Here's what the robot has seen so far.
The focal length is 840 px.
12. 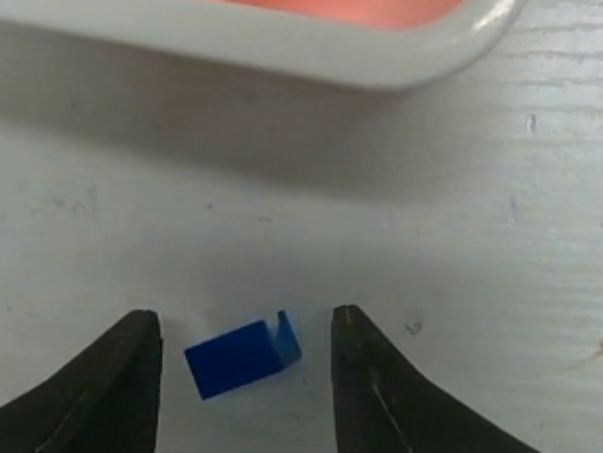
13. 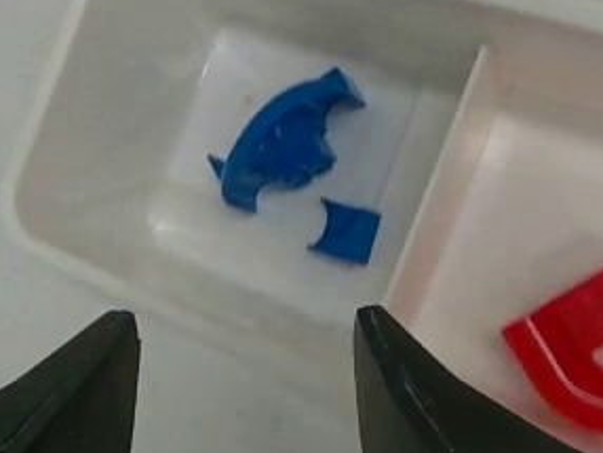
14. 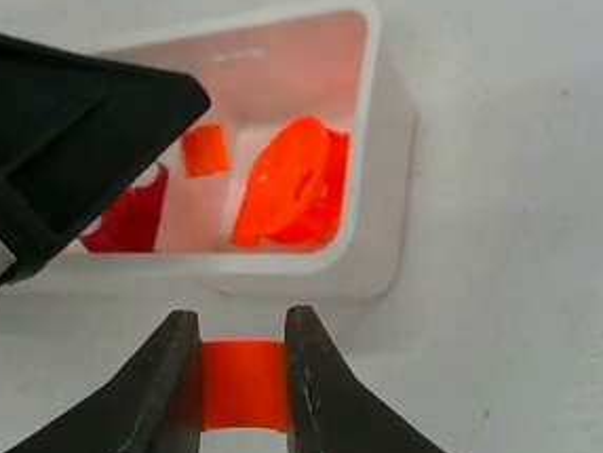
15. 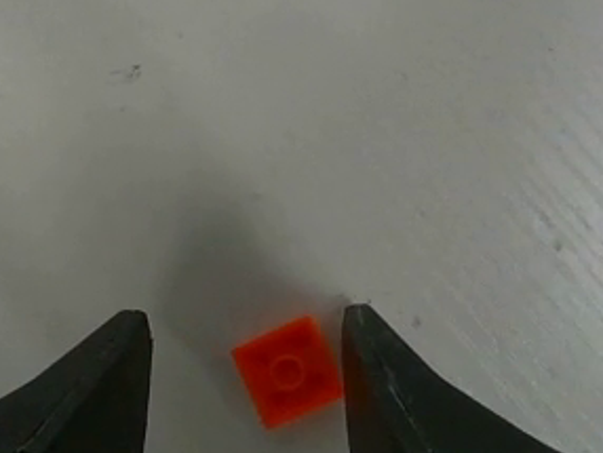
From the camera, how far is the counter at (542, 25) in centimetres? ~15.1 centimetres
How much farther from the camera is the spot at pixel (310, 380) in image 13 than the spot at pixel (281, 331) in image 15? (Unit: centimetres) 9.8 centimetres
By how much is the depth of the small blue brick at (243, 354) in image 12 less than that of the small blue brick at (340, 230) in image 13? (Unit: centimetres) 9.9 centimetres
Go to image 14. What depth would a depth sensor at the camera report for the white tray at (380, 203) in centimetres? ~27.9 centimetres
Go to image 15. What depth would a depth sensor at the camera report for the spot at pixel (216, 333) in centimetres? ~15.6 centimetres
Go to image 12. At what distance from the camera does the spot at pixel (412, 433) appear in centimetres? ~8.9 centimetres
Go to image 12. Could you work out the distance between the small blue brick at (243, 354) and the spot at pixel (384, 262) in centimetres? ~3.1 centimetres
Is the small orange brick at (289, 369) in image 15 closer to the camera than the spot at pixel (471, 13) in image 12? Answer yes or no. no
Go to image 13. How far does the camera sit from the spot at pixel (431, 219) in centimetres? ~20.8 centimetres
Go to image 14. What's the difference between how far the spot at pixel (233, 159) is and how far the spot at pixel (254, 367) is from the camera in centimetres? ~21.8 centimetres
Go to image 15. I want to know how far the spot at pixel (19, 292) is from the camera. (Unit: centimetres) ~16.0 centimetres
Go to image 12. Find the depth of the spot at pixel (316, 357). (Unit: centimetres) ~15.7 centimetres
